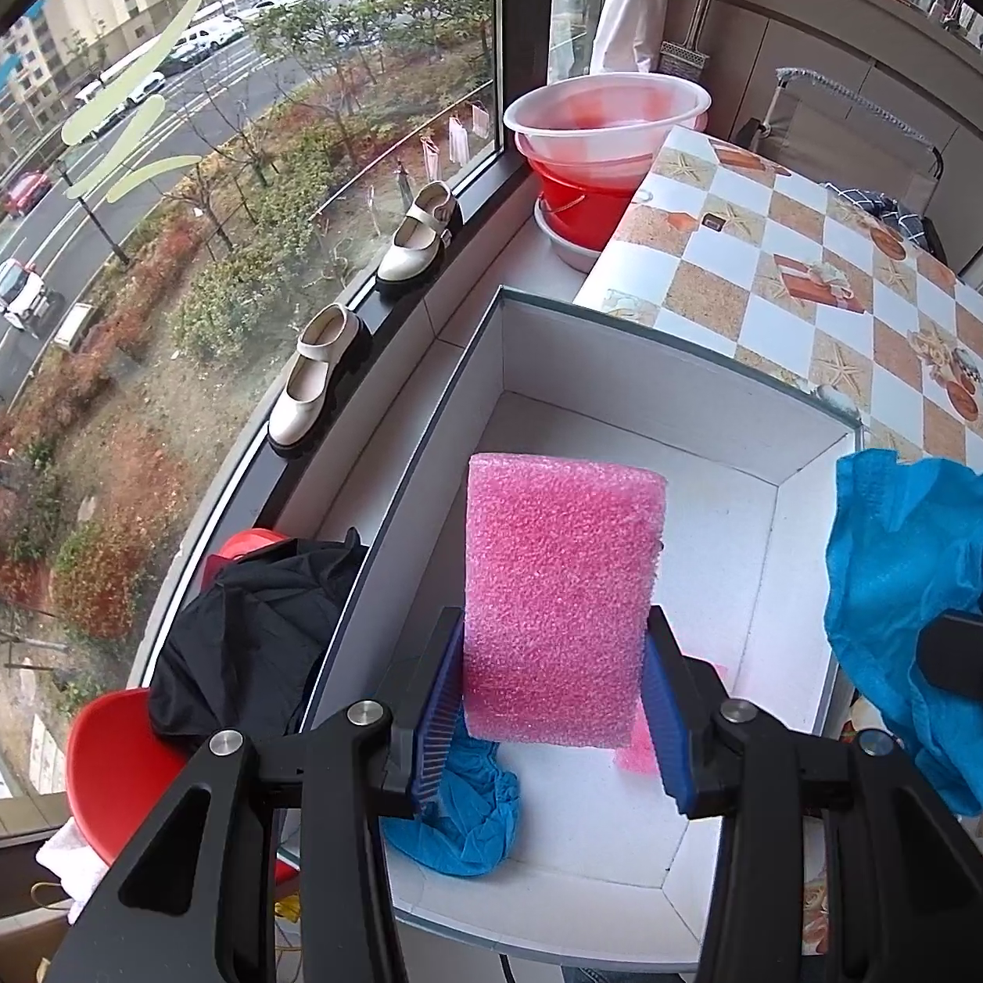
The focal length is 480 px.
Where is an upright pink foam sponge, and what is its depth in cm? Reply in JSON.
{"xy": [562, 593], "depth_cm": 10.5}
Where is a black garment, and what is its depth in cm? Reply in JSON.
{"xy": [249, 616], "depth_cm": 40.6}
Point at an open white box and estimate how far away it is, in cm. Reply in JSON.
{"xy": [640, 358], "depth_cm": 24.0}
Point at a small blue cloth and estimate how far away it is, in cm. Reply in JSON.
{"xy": [468, 812], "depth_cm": 20.2}
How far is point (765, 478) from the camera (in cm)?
30.2
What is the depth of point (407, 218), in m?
0.736
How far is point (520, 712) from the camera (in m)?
0.107
